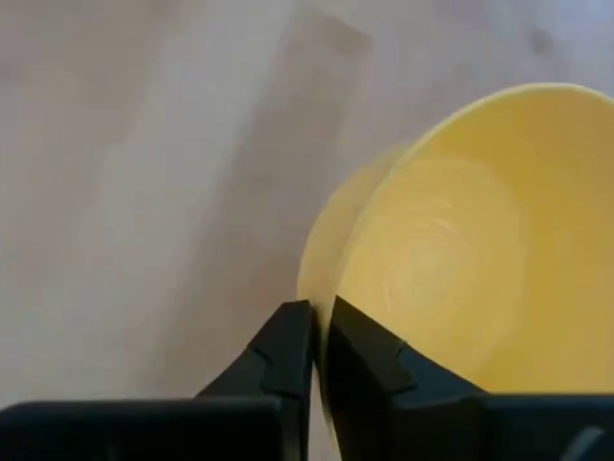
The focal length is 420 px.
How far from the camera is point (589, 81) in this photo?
29.4 centimetres

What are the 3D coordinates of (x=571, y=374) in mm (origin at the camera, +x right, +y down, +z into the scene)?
(87, 48, 144)

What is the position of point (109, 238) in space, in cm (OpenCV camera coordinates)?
(-7.8, 0.3, 15.6)

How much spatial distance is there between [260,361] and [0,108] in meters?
0.15

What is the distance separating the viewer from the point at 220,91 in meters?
0.19

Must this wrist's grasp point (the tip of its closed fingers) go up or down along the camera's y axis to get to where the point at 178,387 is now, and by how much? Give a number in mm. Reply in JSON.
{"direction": "down", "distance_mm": 40}

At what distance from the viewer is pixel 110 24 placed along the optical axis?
0.572ft

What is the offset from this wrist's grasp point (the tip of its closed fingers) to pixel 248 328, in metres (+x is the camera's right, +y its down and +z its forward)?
(-0.025, 0.020, 0.060)

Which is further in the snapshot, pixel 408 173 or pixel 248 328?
pixel 248 328

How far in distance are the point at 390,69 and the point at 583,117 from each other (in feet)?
0.41

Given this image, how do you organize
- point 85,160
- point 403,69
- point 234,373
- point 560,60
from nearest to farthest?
point 234,373, point 85,160, point 403,69, point 560,60

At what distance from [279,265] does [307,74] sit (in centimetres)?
9.7

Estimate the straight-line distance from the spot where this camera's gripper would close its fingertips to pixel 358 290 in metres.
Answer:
0.03

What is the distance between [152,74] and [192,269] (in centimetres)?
8.7

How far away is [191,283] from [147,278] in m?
0.02

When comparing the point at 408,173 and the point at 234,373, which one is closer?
the point at 234,373

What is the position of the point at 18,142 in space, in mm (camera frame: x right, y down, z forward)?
(-111, -34, 150)

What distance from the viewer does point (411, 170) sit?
0.452 ft

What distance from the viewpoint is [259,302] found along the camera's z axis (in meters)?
0.17

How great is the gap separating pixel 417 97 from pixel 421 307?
131 mm

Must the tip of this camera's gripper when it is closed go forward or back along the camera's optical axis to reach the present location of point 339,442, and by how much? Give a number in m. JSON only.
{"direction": "back", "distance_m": 0.023}

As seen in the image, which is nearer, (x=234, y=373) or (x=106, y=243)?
(x=234, y=373)

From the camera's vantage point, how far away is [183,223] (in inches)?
6.64

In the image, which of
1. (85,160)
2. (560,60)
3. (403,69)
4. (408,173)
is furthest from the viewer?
(560,60)

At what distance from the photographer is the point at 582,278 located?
0.15 metres

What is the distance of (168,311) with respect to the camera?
15.9 cm

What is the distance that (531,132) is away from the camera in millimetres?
129
